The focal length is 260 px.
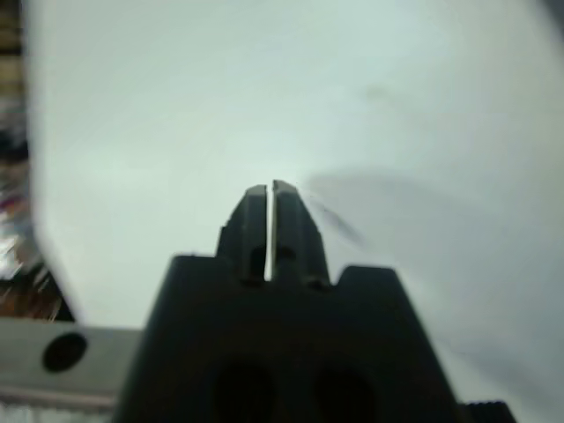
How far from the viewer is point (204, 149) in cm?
19.0

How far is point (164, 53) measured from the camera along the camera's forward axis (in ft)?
0.637

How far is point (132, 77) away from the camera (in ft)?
0.746

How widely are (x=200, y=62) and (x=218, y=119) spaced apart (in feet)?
0.129

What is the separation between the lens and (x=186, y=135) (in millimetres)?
199

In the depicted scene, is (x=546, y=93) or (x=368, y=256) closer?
(x=546, y=93)

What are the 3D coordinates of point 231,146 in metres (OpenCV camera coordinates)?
(-0.024, -0.045, 0.175)

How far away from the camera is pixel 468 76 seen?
0.095m

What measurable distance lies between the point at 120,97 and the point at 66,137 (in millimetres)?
171

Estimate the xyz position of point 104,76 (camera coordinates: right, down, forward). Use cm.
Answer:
(-16.2, -13.7, 25.9)

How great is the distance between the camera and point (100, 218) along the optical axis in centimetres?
33.4

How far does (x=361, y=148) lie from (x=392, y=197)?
2.7 centimetres

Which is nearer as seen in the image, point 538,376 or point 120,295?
point 538,376

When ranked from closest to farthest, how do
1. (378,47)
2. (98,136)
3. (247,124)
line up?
1. (378,47)
2. (247,124)
3. (98,136)

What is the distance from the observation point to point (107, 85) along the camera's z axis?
0.259 m

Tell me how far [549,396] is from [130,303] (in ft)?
1.170

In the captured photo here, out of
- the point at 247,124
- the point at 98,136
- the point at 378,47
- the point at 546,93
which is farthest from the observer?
the point at 98,136

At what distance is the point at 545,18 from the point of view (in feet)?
0.255

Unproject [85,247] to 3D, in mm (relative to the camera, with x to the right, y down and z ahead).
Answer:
(-268, 51, 385)

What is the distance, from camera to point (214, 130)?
181 millimetres

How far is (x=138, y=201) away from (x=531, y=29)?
288 millimetres

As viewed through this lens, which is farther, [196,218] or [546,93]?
[196,218]
